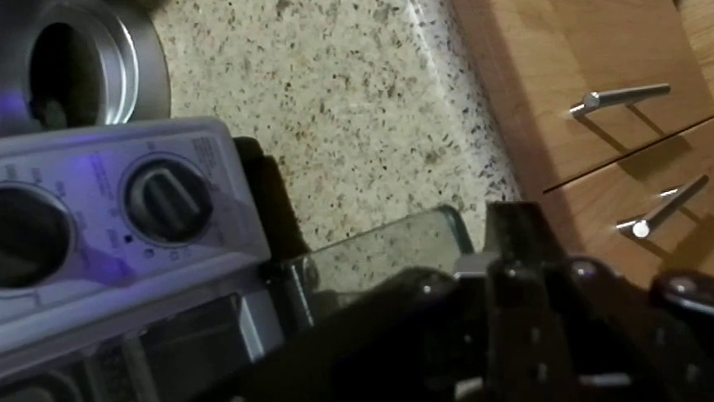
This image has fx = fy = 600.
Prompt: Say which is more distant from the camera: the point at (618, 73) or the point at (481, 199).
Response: The point at (618, 73).

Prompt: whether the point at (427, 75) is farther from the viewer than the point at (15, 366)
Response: Yes.

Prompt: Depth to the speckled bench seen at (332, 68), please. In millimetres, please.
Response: 304 millimetres.

